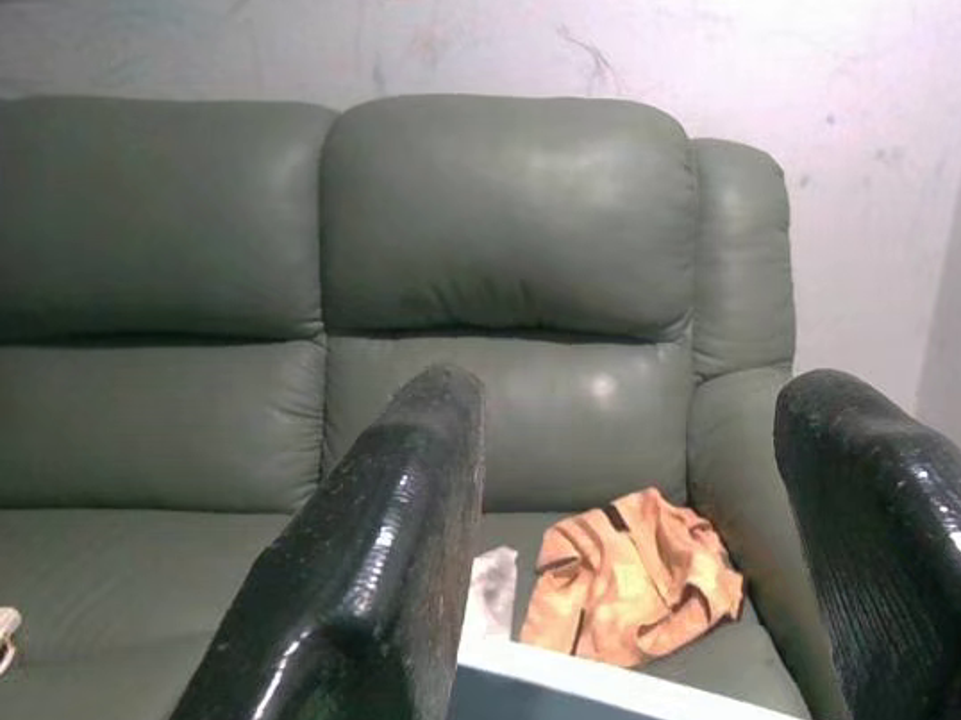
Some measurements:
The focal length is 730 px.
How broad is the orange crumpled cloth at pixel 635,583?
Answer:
about 0.250 m
